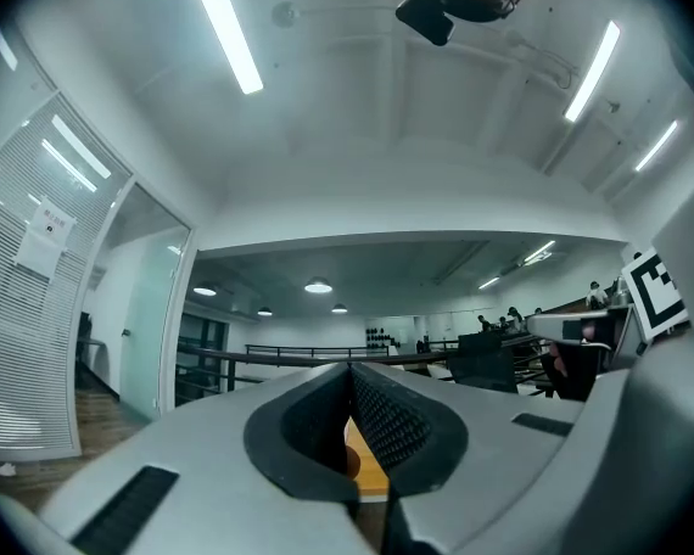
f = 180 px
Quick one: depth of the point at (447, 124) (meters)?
2.02 metres.
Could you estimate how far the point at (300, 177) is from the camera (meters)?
2.31 metres.
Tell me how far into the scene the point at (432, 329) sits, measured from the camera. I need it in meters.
7.34 metres.
